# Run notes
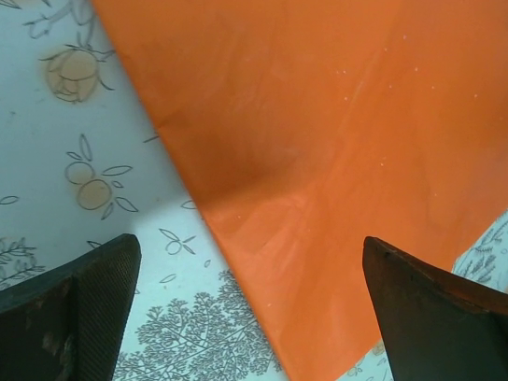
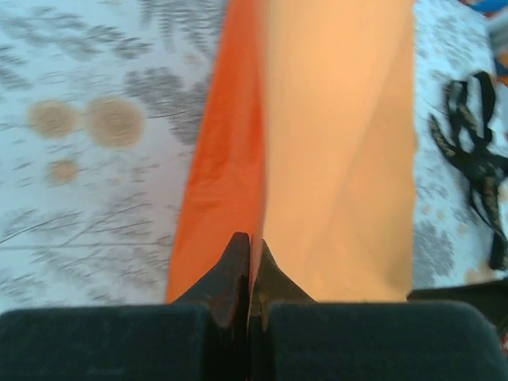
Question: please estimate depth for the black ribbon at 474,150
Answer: approx. 53.9 cm

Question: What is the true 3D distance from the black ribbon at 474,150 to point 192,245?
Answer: approx. 46.4 cm

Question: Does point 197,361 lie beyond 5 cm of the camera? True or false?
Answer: false

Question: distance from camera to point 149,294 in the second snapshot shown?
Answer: approx. 26.2 cm

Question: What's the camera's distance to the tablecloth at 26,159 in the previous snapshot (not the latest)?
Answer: approx. 12.6 cm

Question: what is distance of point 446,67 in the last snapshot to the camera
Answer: approx. 55.6 cm

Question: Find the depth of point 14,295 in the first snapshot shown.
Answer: approx. 8.4 cm

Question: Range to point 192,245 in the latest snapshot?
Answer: approx. 27.9 cm

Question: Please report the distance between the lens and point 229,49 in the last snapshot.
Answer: approx. 33.9 cm

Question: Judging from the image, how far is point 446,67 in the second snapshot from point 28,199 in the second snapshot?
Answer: approx. 57.6 cm

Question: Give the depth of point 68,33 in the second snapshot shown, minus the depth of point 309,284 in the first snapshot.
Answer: 6.3 cm

